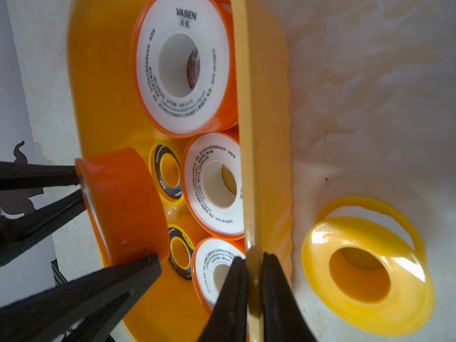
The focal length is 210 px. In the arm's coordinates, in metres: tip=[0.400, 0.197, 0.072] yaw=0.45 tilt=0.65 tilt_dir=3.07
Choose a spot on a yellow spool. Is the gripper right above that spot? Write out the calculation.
Yellow spool: at (367, 275)
Spot straight below the gripper: (283, 239)
Error right in the image ≈ 0.040 m
Error up in the image ≈ -0.020 m
Image right, in the arm's axes = (cos(yaw), sin(yaw)) = (cos(0.45), sin(0.45)) = (0.900, 0.435)
Image up, in the arm's axes = (-sin(yaw), cos(yaw)) = (-0.435, 0.900)
Move = error right * image right + error up * image up = 0.040 * (0.900, 0.435) + (-0.020) * (-0.435, 0.900) = (0.045, -0.001) m
New position = tip + move = (0.400, 0.197) + (0.045, -0.001) = (0.445, 0.196) m
Length of the move = sqrt(0.045^2 + (-0.001)^2) = 0.045 m
Lined up (within 0.02 m)? 0.045 >= 0.02, so no
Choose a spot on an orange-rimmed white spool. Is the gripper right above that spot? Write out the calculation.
Orange-rimmed white spool: at (124, 204)
Spot straight below the gripper: (283, 239)
Error right in the image ≈ -0.062 m
Error up in the image ≈ 0.023 m
Image right, in the arm's axes = (cos(yaw), sin(yaw)) = (cos(0.45), sin(0.45)) = (0.900, 0.435)
Image up, in the arm's axes = (-sin(yaw), cos(yaw)) = (-0.435, 0.900)
Move = error right * image right + error up * image up = -0.062 * (0.900, 0.435) + 0.023 * (-0.435, 0.900) = (-0.066, -0.006) m
New position = tip + move = (0.400, 0.197) + (-0.066, -0.006) = (0.334, 0.191) m
Length of the move = sqrt((-0.066)^2 + (-0.006)^2) = 0.066 m
Lined up (within 0.02 m)? 0.066 >= 0.02, so no
